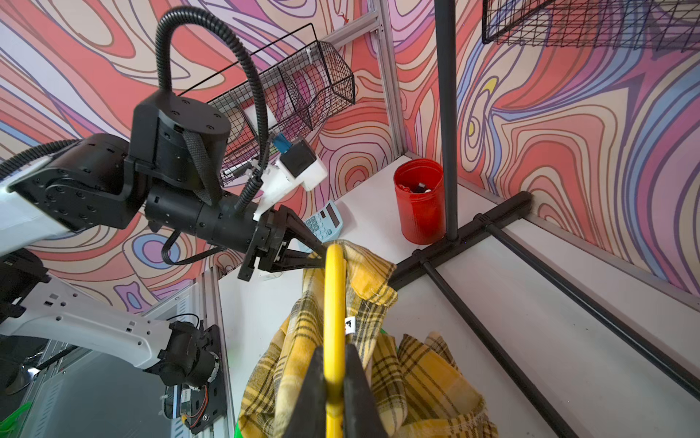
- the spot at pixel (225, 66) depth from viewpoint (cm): 56
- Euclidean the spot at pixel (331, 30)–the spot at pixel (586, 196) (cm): 65
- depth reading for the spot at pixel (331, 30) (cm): 62
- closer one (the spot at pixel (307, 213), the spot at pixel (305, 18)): spot at pixel (305, 18)
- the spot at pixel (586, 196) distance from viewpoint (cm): 46
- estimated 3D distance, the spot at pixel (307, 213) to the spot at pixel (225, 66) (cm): 45
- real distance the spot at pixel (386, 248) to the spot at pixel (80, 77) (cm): 70
